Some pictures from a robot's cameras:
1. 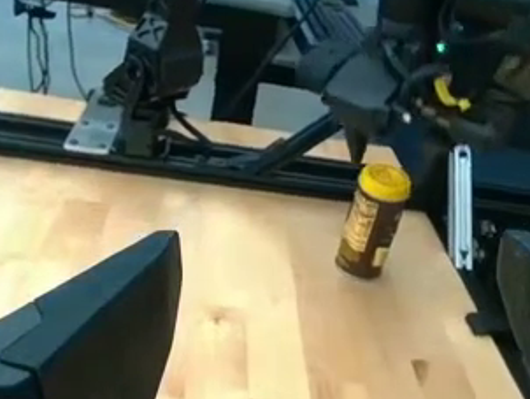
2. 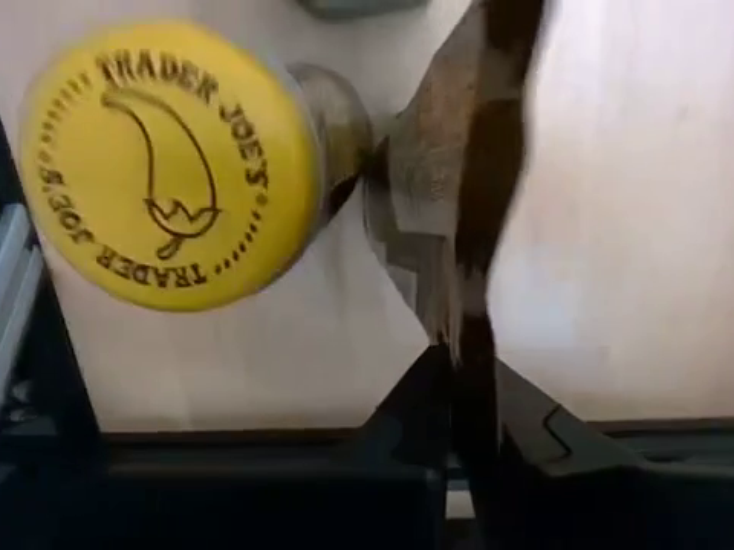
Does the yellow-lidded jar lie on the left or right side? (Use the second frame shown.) Left
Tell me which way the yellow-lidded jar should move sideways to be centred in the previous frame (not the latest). Left
